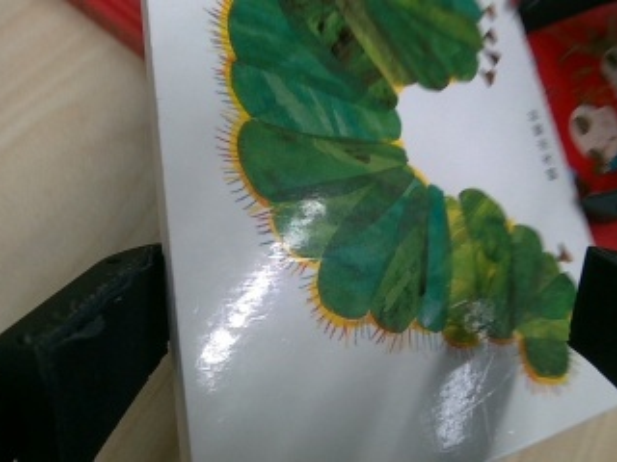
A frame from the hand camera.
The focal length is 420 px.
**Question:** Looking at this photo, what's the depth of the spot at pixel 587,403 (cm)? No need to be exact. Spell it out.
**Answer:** Ten centimetres

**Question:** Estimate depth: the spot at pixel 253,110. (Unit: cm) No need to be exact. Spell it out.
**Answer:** Nine centimetres

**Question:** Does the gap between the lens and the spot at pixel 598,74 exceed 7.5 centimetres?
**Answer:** Yes

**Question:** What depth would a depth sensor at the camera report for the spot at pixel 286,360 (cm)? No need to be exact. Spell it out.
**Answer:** Eight centimetres

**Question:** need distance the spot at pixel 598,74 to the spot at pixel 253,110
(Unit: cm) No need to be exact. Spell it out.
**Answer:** Sixteen centimetres

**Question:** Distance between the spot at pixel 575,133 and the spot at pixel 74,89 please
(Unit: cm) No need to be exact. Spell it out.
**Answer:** Eighteen centimetres

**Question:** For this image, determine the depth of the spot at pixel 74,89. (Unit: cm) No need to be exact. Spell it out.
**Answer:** Thirteen centimetres

